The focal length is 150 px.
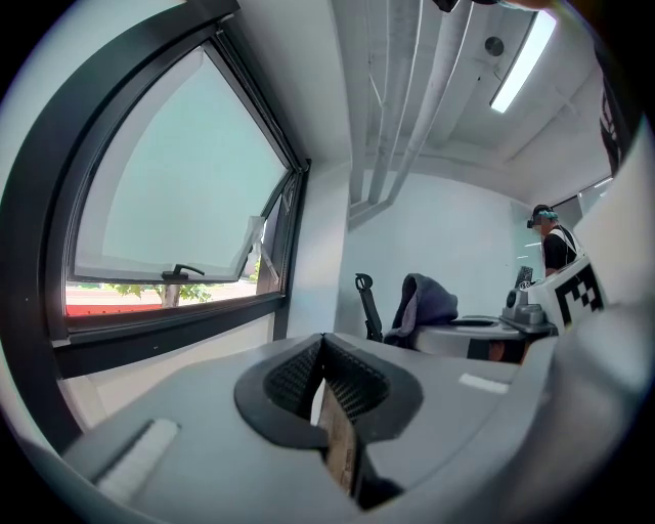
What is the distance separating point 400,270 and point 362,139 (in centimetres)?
144.7

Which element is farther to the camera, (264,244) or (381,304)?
(381,304)

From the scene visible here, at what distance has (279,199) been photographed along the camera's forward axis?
2.947 feet

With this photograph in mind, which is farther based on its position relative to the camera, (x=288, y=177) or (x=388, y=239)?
(x=388, y=239)

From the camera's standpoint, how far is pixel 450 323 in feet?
0.38

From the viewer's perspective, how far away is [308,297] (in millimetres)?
812

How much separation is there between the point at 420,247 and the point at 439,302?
1.93 metres

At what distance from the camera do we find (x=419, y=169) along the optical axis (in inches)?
72.67

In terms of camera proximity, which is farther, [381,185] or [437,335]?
[381,185]

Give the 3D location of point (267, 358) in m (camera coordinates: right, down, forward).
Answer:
(-0.031, 0.051, 0.069)

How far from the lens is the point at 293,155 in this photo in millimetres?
718

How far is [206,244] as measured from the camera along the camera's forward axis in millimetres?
581

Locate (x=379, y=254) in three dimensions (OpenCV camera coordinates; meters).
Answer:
(0.649, -0.069, 1.851)

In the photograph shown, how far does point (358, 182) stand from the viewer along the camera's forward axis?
5.203 feet

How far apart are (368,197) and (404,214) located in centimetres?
51.9

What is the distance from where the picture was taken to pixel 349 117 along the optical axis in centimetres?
64.5

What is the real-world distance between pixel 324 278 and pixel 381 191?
1.38 meters

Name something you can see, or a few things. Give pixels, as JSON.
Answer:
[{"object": "person", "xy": [553, 246]}]
